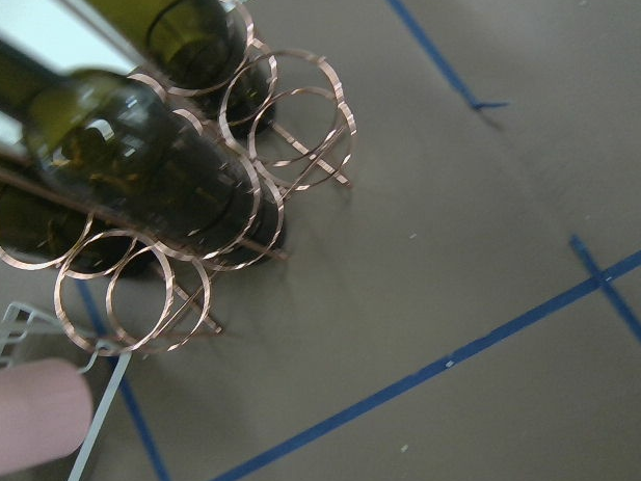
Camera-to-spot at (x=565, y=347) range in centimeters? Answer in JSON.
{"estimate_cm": 37.0}
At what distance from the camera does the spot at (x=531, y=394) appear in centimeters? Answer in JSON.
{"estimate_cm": 36.9}
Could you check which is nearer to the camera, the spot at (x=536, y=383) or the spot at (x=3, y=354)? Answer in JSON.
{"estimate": "spot at (x=536, y=383)"}
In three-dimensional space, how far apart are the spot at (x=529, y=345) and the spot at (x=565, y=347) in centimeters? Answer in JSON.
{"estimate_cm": 2.6}
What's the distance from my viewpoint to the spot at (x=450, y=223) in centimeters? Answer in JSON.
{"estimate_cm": 40.6}
